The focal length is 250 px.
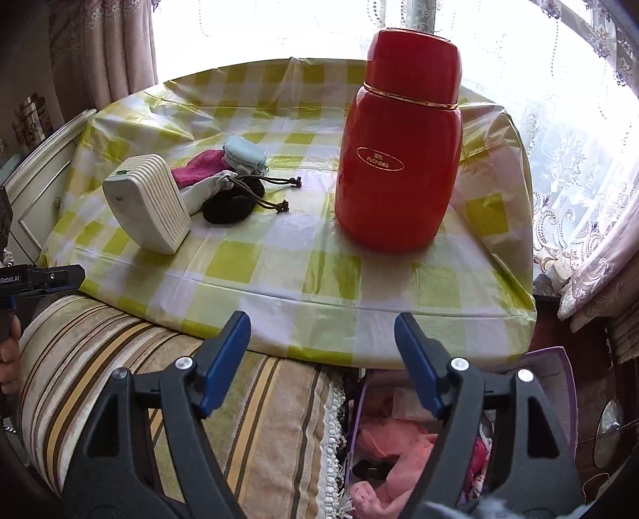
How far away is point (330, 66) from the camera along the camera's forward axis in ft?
1.621

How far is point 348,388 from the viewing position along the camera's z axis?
211mm

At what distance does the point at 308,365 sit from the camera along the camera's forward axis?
0.205 m

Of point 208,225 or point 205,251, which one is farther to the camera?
point 208,225

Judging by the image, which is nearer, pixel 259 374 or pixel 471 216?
pixel 259 374

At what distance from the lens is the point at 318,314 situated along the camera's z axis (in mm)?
230

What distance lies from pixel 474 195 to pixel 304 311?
276 mm

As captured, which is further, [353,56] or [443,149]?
[353,56]

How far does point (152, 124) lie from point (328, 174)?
18.76 inches

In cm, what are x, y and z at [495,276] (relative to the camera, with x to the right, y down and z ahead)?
(21.6, 3.4, 25.2)

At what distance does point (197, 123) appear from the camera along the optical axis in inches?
20.45

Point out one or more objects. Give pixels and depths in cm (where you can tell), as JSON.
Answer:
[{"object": "striped velvety cushion", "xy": [120, 359]}, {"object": "pink knitted cloth", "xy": [197, 168], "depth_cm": 39.2}, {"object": "yellow-checked plastic tablecloth", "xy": [280, 259], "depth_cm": 27.3}]

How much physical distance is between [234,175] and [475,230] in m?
0.346

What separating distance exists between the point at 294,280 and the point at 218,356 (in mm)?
176

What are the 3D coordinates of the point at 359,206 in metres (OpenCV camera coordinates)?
(0.038, -0.045, 0.252)

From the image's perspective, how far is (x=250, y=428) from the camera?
132 mm

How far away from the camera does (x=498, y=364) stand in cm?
19.3

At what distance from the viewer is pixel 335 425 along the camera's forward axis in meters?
0.167
